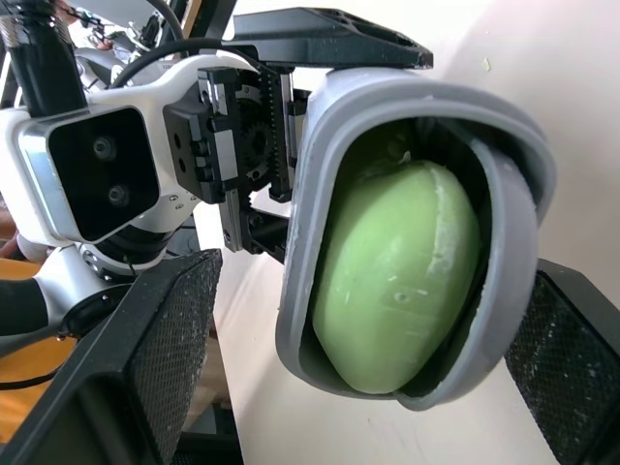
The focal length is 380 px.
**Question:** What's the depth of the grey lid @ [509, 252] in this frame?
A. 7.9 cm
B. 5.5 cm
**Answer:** B

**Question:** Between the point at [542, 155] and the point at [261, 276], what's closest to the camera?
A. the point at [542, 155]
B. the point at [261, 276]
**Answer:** A

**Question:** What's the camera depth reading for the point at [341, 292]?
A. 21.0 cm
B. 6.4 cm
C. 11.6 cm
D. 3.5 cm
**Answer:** B

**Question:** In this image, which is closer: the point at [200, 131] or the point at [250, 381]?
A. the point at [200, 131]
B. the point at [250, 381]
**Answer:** A

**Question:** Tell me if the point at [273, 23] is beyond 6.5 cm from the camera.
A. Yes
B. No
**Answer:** A

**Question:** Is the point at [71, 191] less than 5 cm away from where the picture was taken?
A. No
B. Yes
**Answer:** A

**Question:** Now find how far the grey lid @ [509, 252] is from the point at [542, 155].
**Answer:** 1.8 cm

